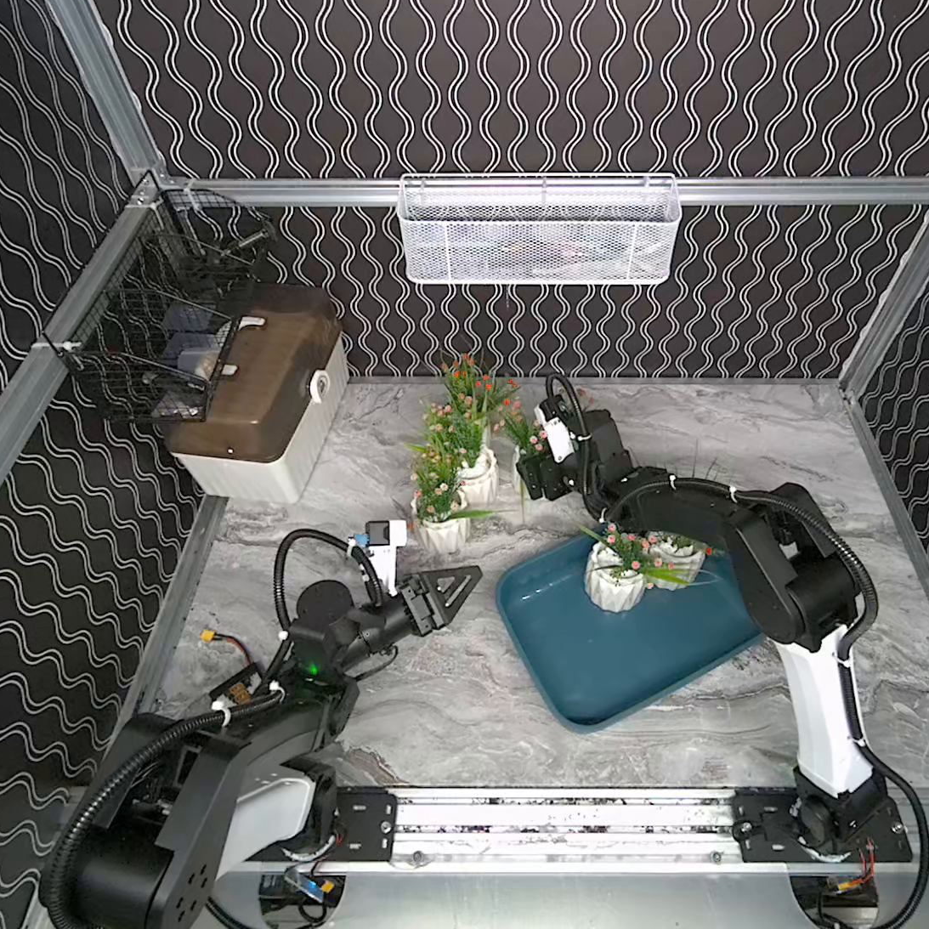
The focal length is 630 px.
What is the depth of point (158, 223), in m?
0.909
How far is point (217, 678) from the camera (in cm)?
87.2
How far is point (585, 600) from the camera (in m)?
0.932
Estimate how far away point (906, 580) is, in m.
0.968
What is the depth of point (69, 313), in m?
0.751
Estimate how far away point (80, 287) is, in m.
0.780
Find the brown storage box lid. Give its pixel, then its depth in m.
(292, 330), 1.011 m
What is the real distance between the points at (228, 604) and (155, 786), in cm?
49.2
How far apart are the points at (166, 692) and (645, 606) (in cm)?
67.8
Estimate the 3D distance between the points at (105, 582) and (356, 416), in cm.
47.5
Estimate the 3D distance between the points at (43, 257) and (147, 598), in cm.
49.6
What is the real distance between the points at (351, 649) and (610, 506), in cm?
34.3
